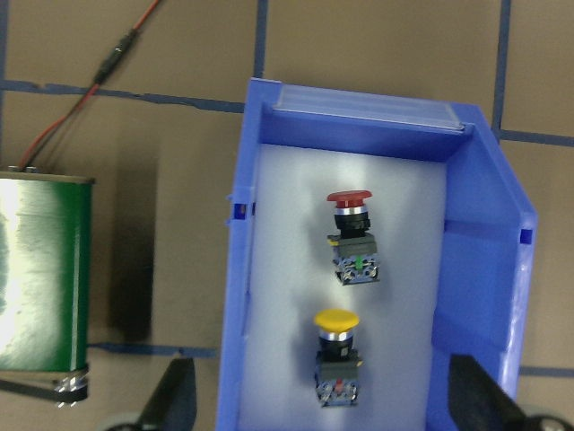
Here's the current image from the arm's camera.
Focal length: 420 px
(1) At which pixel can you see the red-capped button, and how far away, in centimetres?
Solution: <352, 234>, 37.1 centimetres
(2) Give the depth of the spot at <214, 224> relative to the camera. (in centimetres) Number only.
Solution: 42.5
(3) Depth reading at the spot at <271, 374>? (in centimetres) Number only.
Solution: 40.4
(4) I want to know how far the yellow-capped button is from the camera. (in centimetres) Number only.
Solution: 37.6
